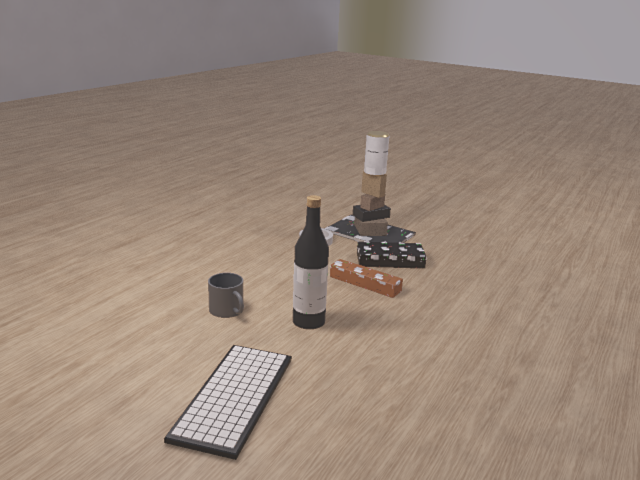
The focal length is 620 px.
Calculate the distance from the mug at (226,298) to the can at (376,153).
2.2 feet

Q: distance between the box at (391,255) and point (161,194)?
3.0 feet

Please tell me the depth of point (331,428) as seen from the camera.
3.6 feet

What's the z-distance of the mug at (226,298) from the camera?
4.6 feet

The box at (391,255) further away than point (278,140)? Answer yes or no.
No

